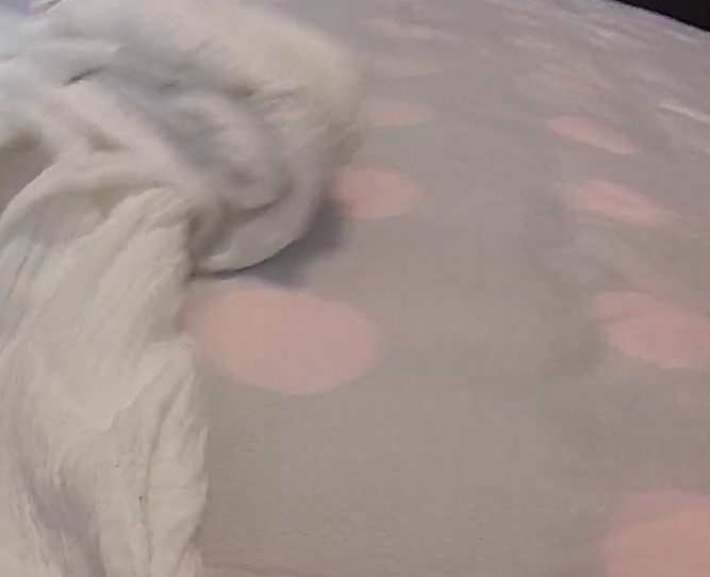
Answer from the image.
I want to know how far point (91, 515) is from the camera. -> 15.5 cm, roughly.
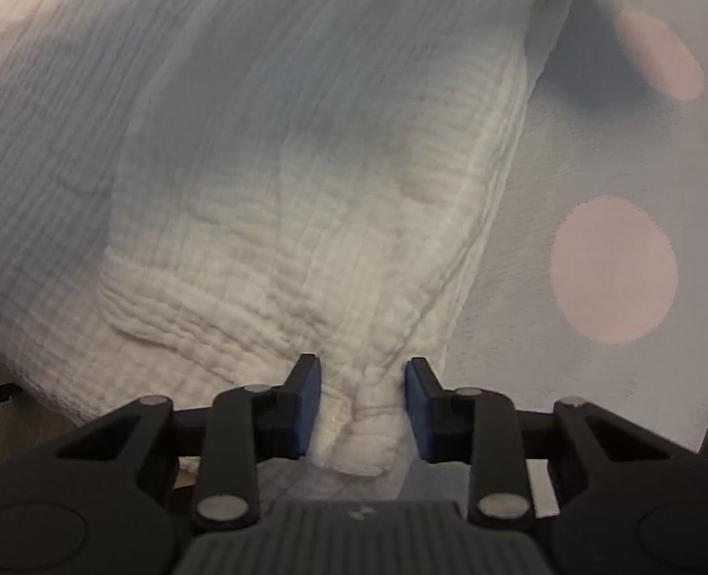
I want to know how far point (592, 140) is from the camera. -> 20.1 cm, roughly.
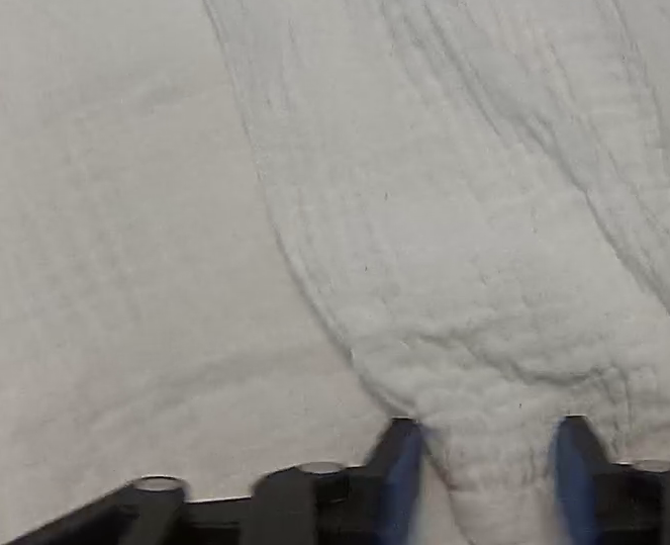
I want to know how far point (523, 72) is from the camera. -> 19.7 cm, roughly.
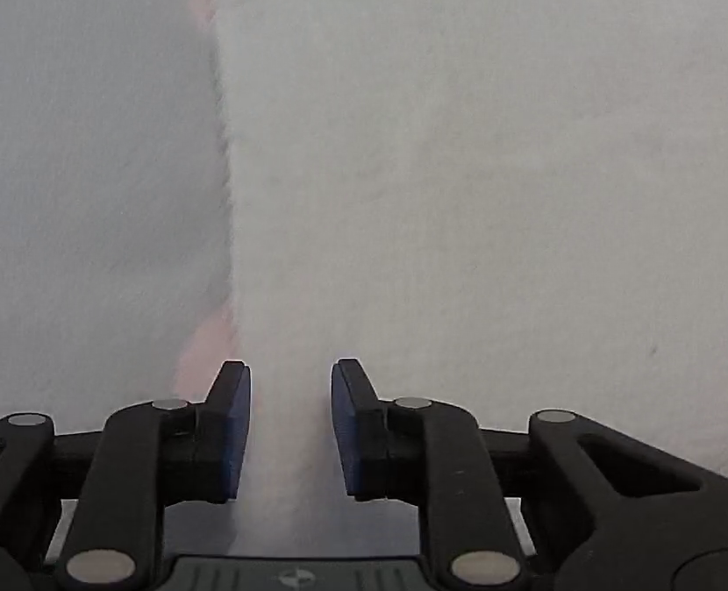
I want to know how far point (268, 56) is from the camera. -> 21.0 cm, roughly.
